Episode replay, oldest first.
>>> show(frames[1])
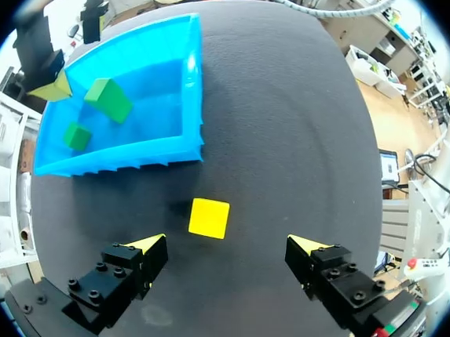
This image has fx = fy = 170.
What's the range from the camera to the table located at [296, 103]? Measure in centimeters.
18.1 cm
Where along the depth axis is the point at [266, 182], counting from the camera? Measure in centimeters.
16.6 cm
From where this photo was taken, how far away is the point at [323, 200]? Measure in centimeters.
16.1 cm
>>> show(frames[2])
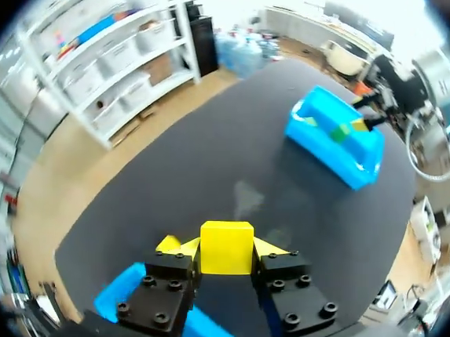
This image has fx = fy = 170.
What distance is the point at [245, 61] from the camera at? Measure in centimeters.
136.0 cm
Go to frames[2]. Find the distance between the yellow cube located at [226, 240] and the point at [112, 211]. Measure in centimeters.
33.4 cm
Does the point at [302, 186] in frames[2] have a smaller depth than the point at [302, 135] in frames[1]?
No
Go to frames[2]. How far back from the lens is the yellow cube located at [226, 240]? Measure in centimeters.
9.8 cm
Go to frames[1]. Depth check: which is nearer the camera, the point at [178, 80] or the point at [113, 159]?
The point at [113, 159]
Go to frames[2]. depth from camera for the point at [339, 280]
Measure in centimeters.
21.7 cm
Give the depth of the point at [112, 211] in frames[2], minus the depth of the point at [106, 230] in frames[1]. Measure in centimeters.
14.7 cm
